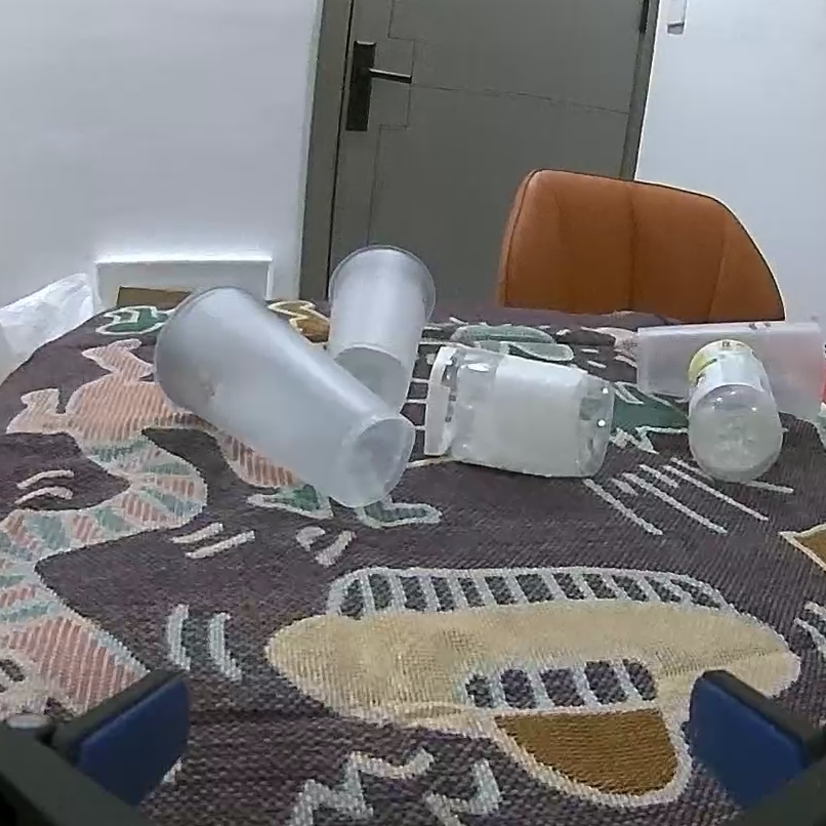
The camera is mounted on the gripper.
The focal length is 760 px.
The patterned cloth @ (443,683) lies at roughly 28.0 centimeters from the camera.
The frosted cup @ (233,364) has a width of 6.3 centimeters.
The photo places the frosted cup @ (233,364) at a depth of 39.3 centimeters.
